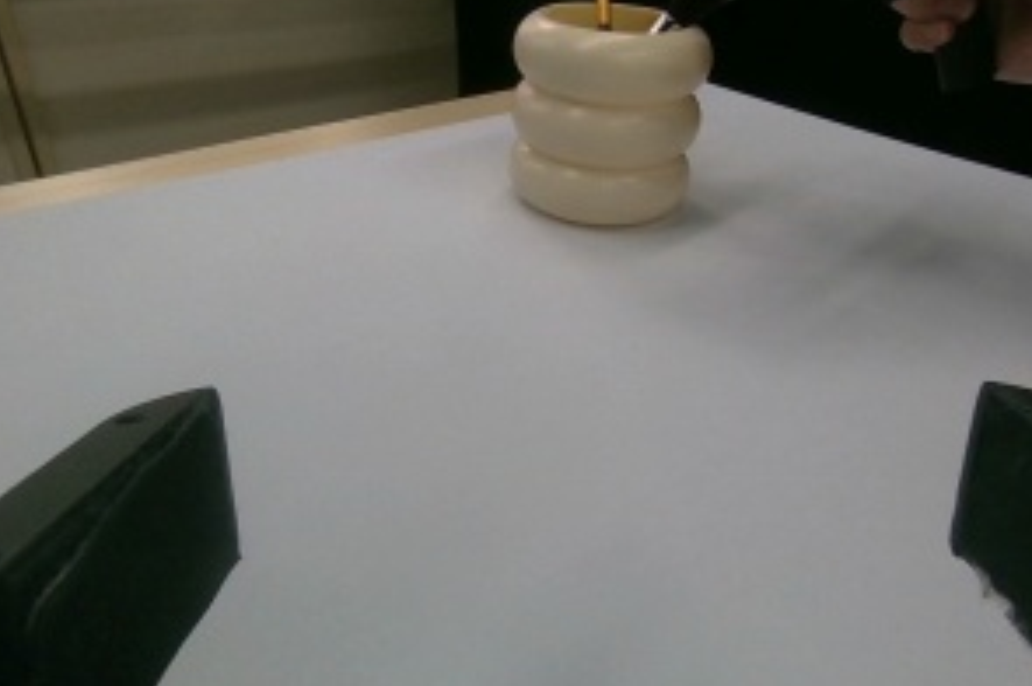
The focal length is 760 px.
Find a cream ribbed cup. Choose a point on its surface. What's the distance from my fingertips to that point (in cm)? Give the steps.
Where the fingertips would meet: at (582, 415), depth ≈ 11.4 cm
Cream ribbed cup: at (606, 117), depth ≈ 37.5 cm
Ahead = object depth − fingertip depth = 37.5 − 11.4 = 26.1 cm
Right of the fingertips ≈ 3.4 cm
Down from the fingertips ≈ -13.0 cm
Total distance = √(ahead² + right² + down²) = √(26.1² + 3.4² + (-13.0)²) = 29.4 cm
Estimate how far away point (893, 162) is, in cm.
52.8
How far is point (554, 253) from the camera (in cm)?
38.1
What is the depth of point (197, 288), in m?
0.33
